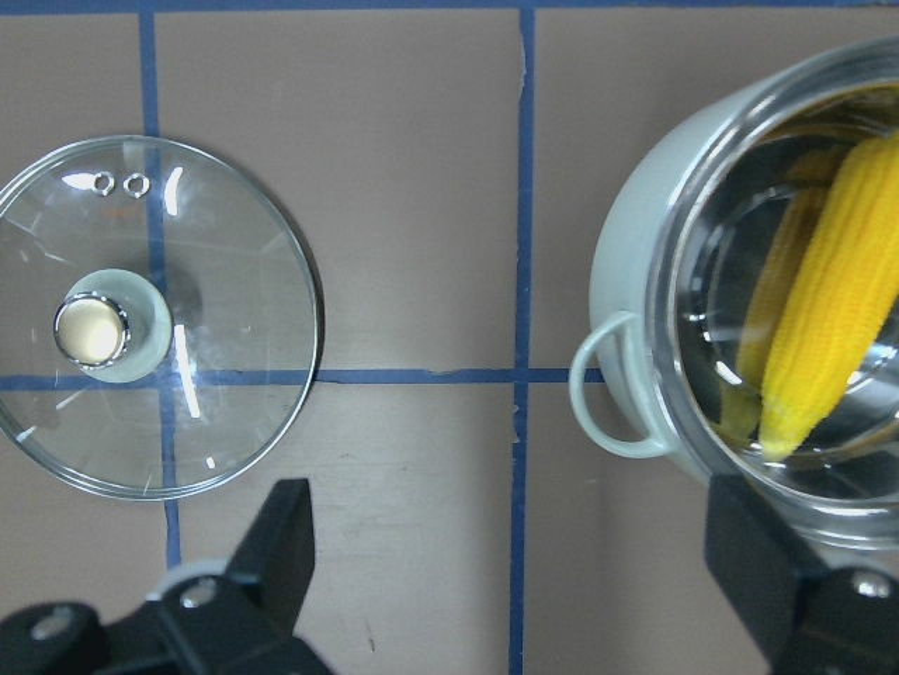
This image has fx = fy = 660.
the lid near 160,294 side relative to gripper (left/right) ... left
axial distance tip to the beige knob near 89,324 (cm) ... 21.1
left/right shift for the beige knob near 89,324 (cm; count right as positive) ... -22.6
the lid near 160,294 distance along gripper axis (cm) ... 27.2
